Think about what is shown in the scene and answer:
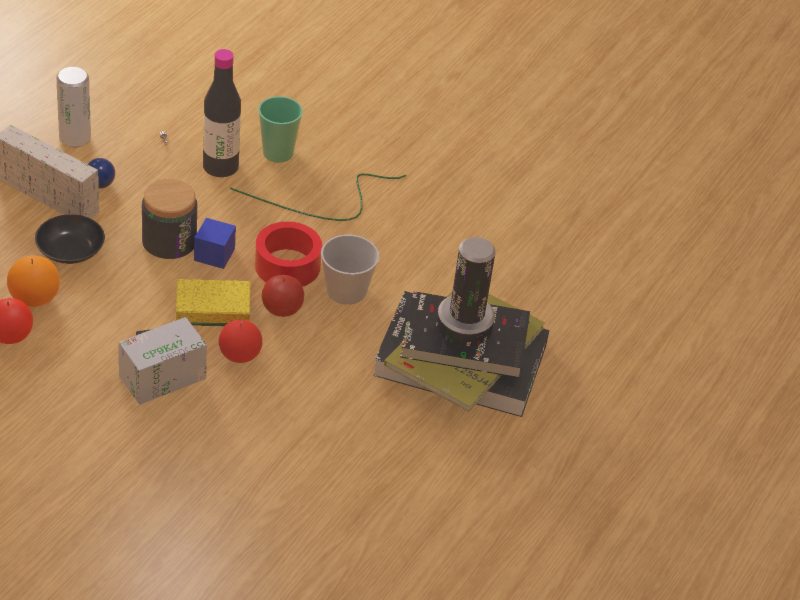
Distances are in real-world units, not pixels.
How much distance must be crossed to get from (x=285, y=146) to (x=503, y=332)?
558mm

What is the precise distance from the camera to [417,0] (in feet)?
11.540

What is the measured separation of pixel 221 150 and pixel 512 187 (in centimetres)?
49.4

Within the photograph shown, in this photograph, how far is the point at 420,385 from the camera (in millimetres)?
2758

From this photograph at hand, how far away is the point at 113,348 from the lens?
2805 mm

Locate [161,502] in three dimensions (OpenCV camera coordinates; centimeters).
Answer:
(-33.2, 28.2, 260.3)

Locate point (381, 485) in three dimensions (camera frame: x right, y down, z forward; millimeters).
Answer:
(-26, 264, 2661)

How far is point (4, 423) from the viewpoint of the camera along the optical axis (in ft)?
8.794

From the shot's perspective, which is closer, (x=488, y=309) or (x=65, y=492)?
(x=65, y=492)

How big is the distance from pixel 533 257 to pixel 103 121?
77.4 centimetres

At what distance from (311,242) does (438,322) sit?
0.949 ft

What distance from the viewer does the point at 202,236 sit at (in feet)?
9.596

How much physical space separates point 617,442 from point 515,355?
0.649 ft

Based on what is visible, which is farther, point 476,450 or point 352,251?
point 352,251

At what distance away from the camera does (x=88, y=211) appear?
9.795 feet

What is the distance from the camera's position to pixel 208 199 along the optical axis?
3.064 meters

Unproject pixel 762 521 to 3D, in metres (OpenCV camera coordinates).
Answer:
(0.519, 0.317, 2.676)

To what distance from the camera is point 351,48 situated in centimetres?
339.2

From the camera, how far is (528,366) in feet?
9.208

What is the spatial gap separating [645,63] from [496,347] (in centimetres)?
88.6

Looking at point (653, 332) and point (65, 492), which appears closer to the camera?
point (65, 492)
